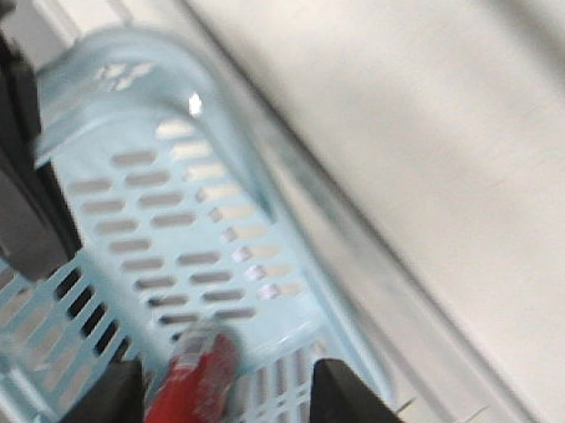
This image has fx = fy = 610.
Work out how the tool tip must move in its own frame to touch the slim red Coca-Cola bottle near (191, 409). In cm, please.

1.9 centimetres to the left; 16.7 centimetres down; 23.3 centimetres forward

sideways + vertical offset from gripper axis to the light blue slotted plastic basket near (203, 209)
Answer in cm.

1.2 centimetres to the left; 6.2 centimetres down

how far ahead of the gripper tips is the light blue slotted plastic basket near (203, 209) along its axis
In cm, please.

roughly 32.9 centimetres

